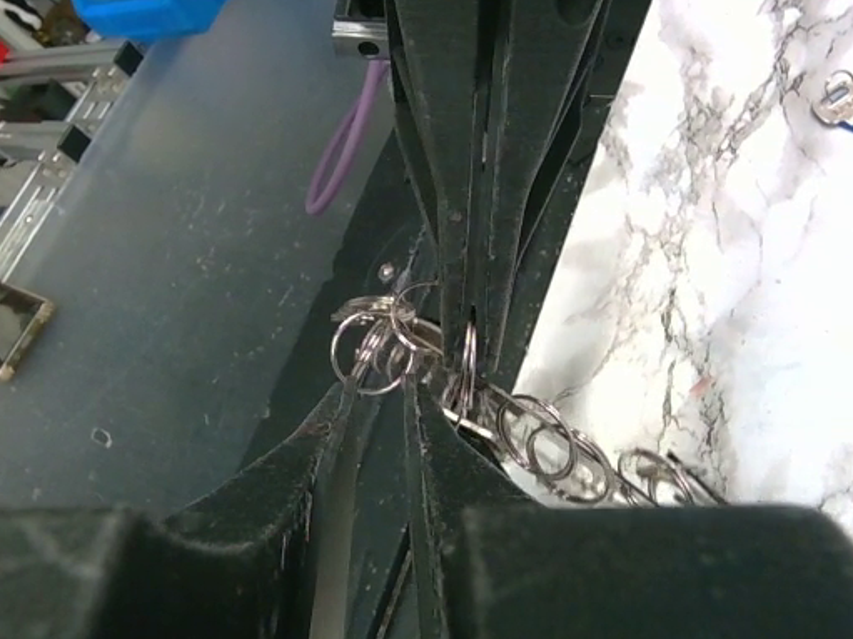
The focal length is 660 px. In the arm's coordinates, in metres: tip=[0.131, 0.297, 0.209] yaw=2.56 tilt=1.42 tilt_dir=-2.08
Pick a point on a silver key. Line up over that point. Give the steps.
Silver key: at (847, 104)
Going straight down, the gripper lands at: (568, 551)
Offset right in the image ≈ 0.177 m
Offset up in the image ≈ 0.208 m
Image right, in the arm's axes = (cos(yaw), sin(yaw)) = (cos(2.56), sin(2.56)) = (-0.836, 0.549)
Image up, in the arm's axes = (-sin(yaw), cos(yaw)) = (-0.549, -0.836)
Move = offset right * image right + offset up * image up = 0.177 * (-0.836, 0.549) + 0.208 * (-0.549, -0.836) = (-0.262, -0.077) m
Goal = tip + move = (0.131, 0.297) + (-0.262, -0.077) = (-0.131, 0.220) m
Distance to move = sqrt((-0.262)^2 + (-0.077)^2) = 0.273 m
Lined up already (within 0.02 m)? 0.273 >= 0.02, so no
